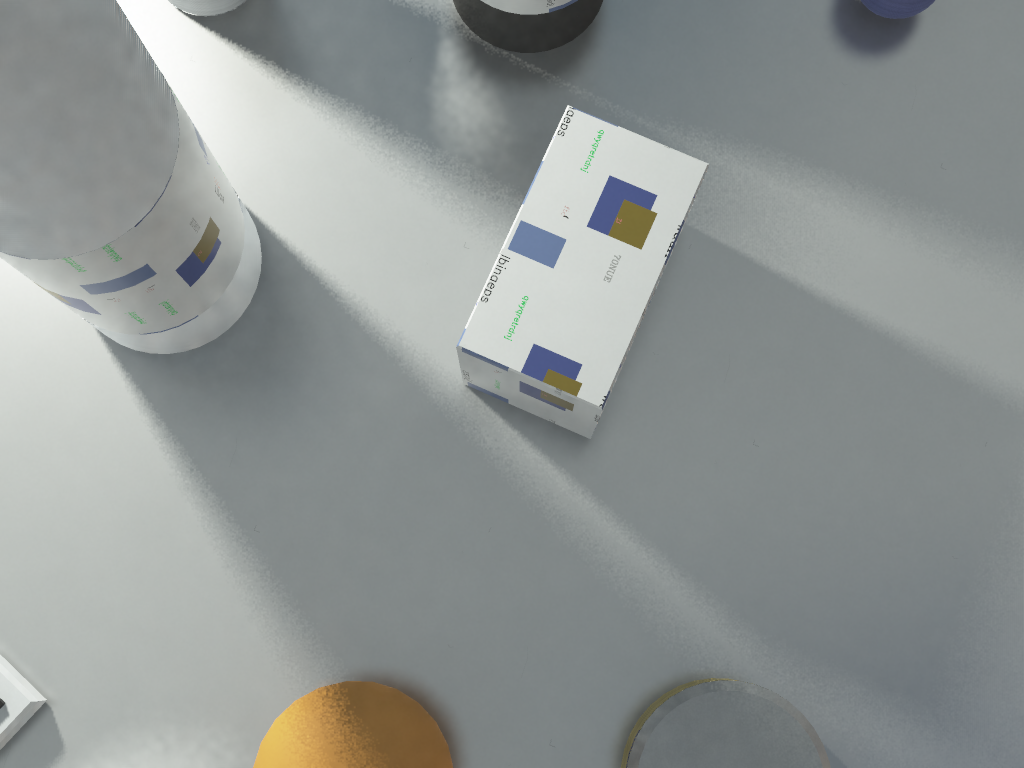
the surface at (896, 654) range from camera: 58.1 centimetres.
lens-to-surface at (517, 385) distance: 54.9 centimetres.
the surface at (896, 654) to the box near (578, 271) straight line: 22.3 centimetres.
